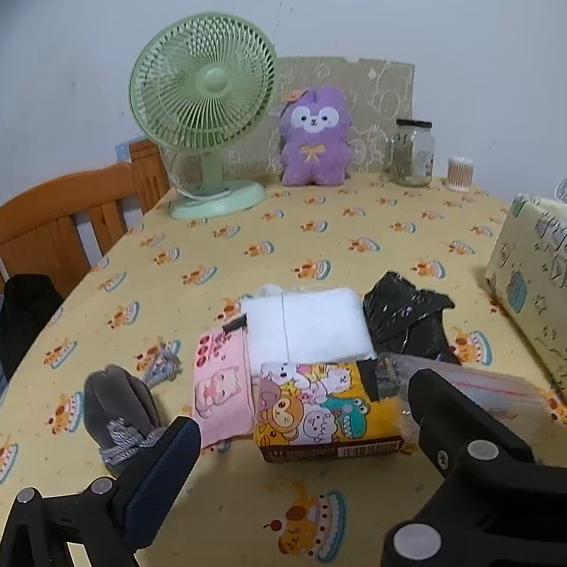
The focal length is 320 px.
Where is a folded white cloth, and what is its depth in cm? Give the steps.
Pixel: (308, 325)
Endpoints: (247, 332), (364, 317)
Size in the image = sqrt((364 - 247)^2 + (332 - 317)^2) = 118 px
True size: about 7.9 cm
Distance from the camera = focal length * true size / size in the image = 320 * 7.9 / 118 = 21.4 cm
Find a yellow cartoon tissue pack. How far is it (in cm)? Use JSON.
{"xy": [320, 407], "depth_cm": 15.2}
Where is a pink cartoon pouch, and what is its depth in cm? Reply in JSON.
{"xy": [221, 387], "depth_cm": 17.4}
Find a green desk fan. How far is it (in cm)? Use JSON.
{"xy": [205, 111], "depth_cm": 31.5}
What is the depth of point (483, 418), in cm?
7.2
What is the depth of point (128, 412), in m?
0.126
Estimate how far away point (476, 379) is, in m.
0.147
